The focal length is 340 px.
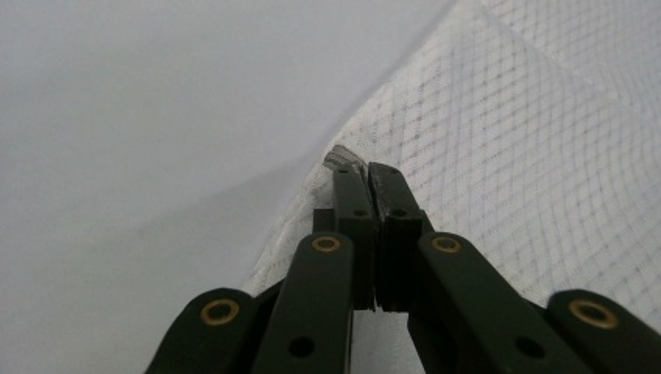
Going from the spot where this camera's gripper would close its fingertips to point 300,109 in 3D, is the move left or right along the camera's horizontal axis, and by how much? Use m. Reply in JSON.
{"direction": "left", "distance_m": 0.022}

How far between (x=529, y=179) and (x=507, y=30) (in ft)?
0.255

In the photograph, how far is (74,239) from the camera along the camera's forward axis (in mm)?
107

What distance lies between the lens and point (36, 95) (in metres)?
0.120

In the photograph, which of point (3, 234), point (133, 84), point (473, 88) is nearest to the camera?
point (3, 234)

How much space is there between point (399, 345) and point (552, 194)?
102 millimetres

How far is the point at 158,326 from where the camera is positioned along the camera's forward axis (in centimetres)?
10.3

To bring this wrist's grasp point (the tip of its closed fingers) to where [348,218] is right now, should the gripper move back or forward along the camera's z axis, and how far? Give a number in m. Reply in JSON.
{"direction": "back", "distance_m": 0.031}

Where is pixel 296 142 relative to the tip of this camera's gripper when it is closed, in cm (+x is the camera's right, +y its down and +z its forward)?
(-2.3, -1.9, 2.1)

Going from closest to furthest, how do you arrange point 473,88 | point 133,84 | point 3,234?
1. point 3,234
2. point 133,84
3. point 473,88

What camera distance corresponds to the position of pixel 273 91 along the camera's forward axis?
13.5cm

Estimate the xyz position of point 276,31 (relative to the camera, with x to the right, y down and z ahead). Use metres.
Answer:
(-0.023, -0.066, 0.144)

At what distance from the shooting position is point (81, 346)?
0.098 meters

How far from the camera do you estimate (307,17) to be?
0.149 meters

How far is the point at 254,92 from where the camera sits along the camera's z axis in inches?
5.25

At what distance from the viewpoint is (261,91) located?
13.4 cm

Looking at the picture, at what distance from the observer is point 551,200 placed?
0.150 metres

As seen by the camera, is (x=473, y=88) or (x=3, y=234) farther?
(x=473, y=88)

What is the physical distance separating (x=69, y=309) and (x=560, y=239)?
17.9cm

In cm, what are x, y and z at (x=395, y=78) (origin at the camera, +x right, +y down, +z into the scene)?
(2.9, -4.8, 15.0)

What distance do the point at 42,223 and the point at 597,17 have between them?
0.892 ft

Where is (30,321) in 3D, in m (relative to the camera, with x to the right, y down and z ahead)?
(-0.088, 0.040, 0.099)

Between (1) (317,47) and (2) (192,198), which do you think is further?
(1) (317,47)

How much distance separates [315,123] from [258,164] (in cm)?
2.9

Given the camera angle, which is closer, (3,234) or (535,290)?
(3,234)

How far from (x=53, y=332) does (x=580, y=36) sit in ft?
0.851

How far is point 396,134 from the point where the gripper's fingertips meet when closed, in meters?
0.038
